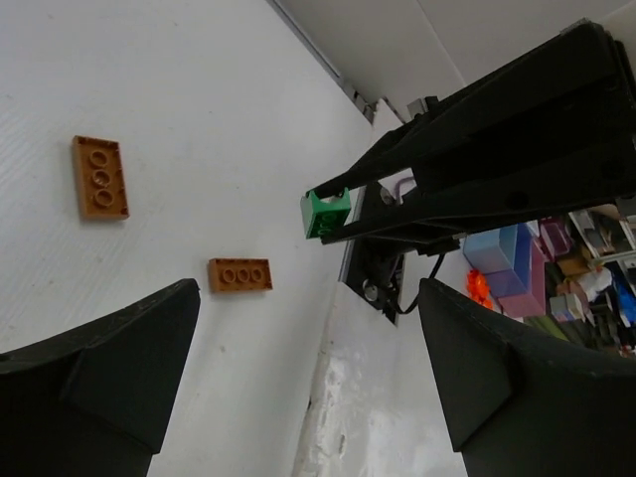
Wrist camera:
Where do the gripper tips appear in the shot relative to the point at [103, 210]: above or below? In the shot, the gripper tips are below the point at [103, 210].
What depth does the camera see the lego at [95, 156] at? About 30 centimetres from the camera.
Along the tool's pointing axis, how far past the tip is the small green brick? Roughly 3 centimetres.
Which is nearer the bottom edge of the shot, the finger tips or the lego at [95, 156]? The finger tips are closer to the bottom edge than the lego at [95, 156].
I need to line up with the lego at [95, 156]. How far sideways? Should be 17 centimetres left.
